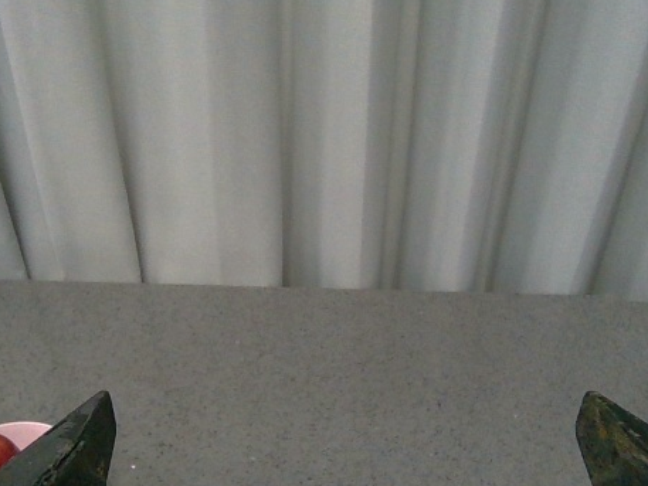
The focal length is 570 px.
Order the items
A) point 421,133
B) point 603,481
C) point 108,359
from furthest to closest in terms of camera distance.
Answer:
point 421,133 → point 108,359 → point 603,481

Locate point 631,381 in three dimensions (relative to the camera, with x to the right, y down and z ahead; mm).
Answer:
(294, 134, 547)

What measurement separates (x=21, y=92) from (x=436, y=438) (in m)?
0.510

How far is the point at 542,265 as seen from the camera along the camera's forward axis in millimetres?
704

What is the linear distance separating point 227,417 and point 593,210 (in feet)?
1.525

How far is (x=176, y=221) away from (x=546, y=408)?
43.4 centimetres

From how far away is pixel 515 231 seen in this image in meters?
0.707

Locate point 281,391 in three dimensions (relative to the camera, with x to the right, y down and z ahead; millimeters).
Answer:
(-40, 138, 515)

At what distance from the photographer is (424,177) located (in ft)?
2.169

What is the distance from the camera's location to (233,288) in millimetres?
673

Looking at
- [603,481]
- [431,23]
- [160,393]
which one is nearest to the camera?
[603,481]

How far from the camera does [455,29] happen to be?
0.582m

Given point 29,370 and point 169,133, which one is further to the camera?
point 169,133

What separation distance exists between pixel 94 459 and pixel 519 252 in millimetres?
688

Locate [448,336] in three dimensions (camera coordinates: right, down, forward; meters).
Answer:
(0.131, 0.100, 0.600)

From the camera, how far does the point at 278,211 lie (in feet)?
2.145

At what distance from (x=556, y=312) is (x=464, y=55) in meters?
0.300

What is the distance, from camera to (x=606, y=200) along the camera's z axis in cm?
65.7

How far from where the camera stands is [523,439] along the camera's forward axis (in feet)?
1.549

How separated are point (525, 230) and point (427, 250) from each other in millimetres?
120

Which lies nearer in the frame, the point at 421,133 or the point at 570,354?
the point at 570,354

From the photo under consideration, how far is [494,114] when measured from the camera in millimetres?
605
